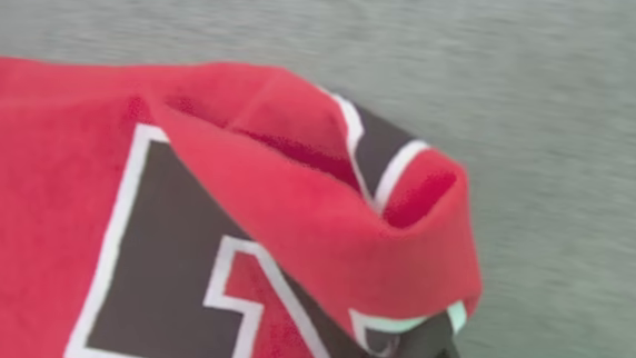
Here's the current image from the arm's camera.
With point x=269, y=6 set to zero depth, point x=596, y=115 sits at -2.8 centimeters.
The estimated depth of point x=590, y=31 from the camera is 15.2 centimeters.
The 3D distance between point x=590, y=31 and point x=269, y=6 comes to 9.2 centimeters.
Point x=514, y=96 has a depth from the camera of 14.8 centimeters.
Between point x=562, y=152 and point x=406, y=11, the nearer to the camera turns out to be point x=562, y=152.
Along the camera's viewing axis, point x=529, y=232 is 13.5 centimeters out.
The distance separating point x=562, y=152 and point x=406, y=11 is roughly 6.0 centimeters.
